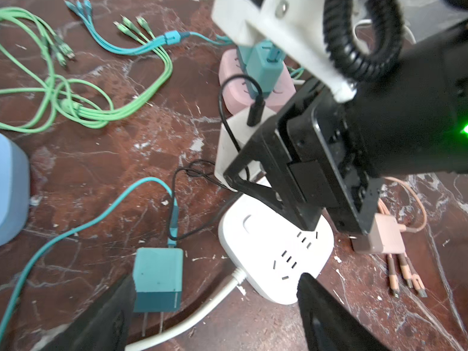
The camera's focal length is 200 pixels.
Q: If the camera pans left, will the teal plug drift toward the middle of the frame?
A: yes
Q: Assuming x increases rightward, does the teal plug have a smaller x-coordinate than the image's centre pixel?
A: yes
